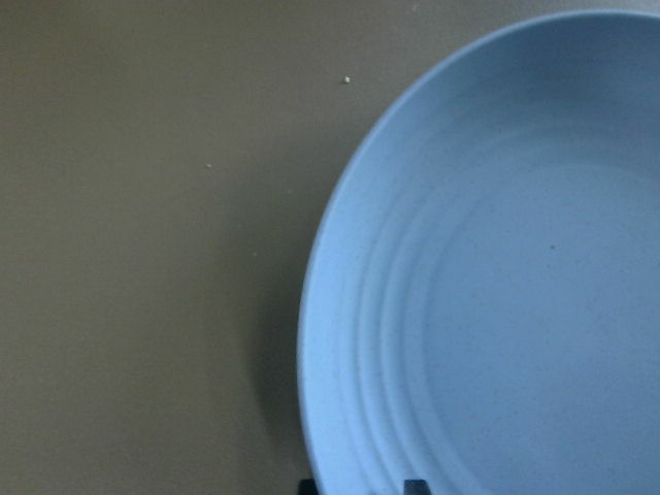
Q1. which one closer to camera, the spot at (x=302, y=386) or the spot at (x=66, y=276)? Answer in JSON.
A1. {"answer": "spot at (x=302, y=386)"}

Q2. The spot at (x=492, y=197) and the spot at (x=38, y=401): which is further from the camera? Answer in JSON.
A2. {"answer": "spot at (x=492, y=197)"}

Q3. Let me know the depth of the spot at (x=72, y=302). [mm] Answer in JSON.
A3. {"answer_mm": 158}

